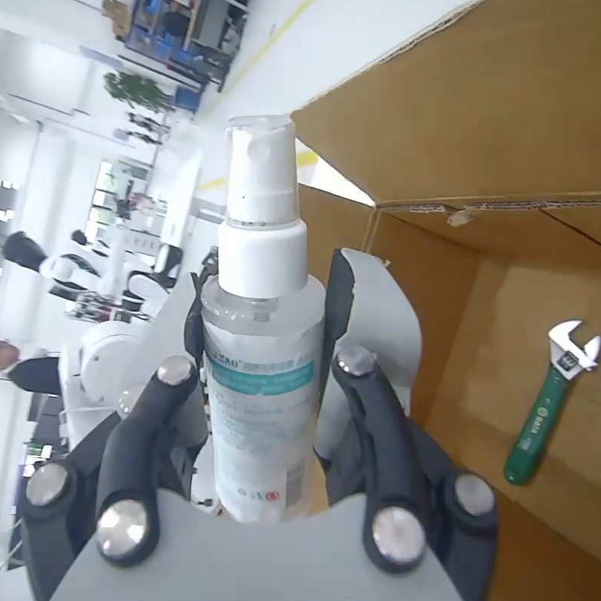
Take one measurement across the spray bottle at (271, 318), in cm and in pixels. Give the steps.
True span ≈ 3.5 cm
Opposite edges: (203, 318), (322, 318)
Apparent span = 322 − 203 = 119 px
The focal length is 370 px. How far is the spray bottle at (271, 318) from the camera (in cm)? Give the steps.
Depth = focal length × true span / apparent span = 370 × 3.5 / 119 = 10.9 cm
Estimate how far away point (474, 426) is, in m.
0.365
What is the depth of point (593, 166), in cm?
16.0
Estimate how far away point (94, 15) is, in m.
4.681
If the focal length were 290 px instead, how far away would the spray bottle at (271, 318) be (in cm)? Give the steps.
Depth = focal length × true span / apparent span = 290 × 3.5 / 119 = 8.5 cm
